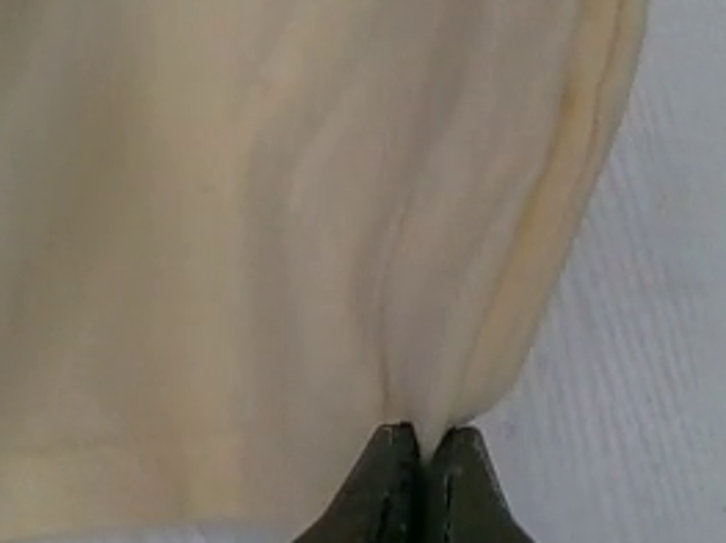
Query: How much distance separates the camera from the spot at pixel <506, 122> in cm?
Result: 19.6 cm
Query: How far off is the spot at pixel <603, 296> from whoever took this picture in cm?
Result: 22.0 cm
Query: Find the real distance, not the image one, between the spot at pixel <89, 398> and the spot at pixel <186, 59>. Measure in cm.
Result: 6.7 cm
